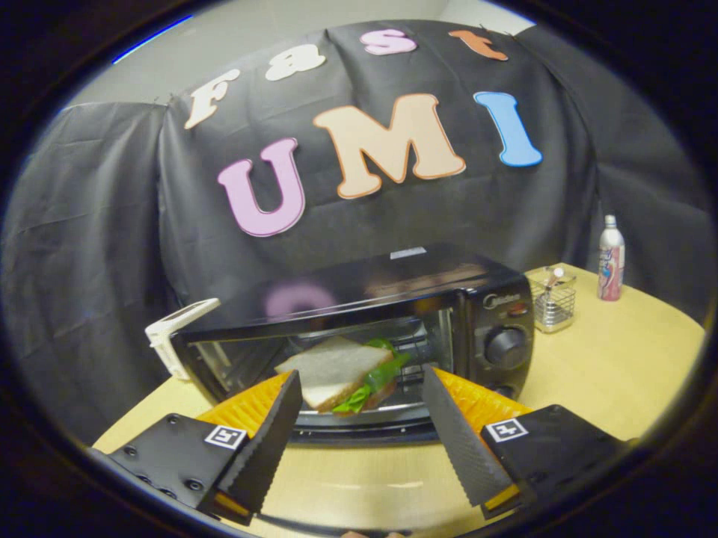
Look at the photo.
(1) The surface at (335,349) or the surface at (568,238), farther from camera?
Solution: the surface at (568,238)
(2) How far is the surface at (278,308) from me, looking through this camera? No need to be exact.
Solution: 205 mm
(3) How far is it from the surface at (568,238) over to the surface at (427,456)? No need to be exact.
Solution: 778 mm
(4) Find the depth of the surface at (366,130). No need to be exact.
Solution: 554 mm
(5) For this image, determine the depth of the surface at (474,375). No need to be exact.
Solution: 156 mm
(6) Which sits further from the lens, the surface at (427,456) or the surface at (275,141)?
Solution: the surface at (275,141)
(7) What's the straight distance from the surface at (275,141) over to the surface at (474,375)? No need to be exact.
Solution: 770 mm
